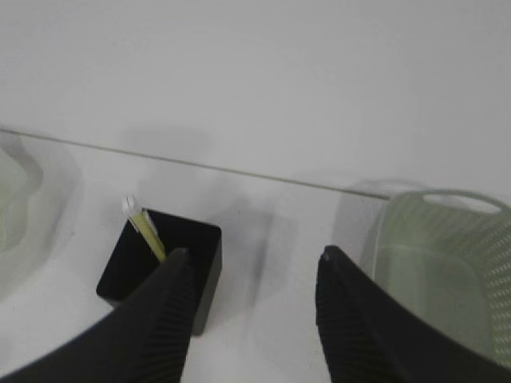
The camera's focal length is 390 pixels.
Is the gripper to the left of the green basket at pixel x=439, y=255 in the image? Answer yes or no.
yes
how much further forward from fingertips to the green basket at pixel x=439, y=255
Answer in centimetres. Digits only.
24.1
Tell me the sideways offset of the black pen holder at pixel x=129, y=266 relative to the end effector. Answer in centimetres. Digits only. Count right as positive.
-9.6
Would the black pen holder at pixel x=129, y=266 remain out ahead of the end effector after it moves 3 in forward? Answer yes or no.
yes
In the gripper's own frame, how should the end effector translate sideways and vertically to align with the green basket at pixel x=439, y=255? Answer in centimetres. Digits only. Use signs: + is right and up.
(20.1, -17.7)
